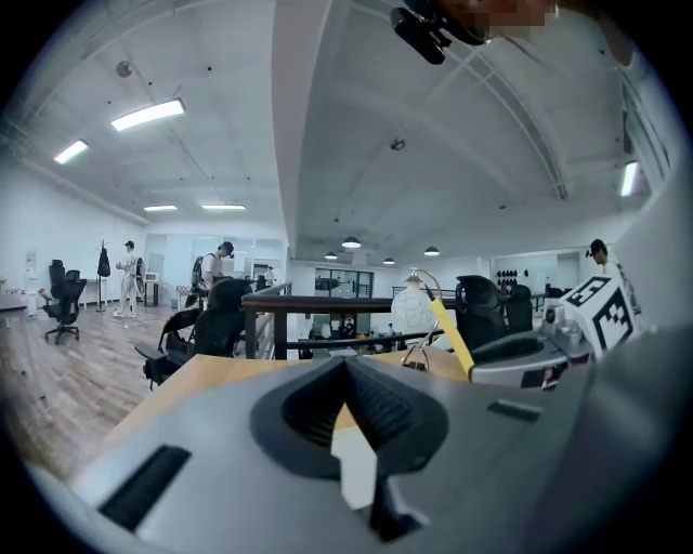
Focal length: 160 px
Give the 3D distance separating the spot at 427,352 and the spot at 258,215. Give it in feet.
Answer:
approx 18.2 feet
i need the depth for the spot at 418,253
Give it in feet.
Answer:
Somewhere near 21.2 feet.
What is the true 3D distance from the spot at 418,253 to the spot at 293,181? Give it in feet.
Answer:
It comes to 19.9 feet.
The spot at 427,352 or the spot at 457,216: which one is nearer the camera?
Answer:
The spot at 427,352, by the look of it.
Depth estimate for the spot at 266,227, please. Give it in feet.
Answer:
Looks like 15.6 feet.
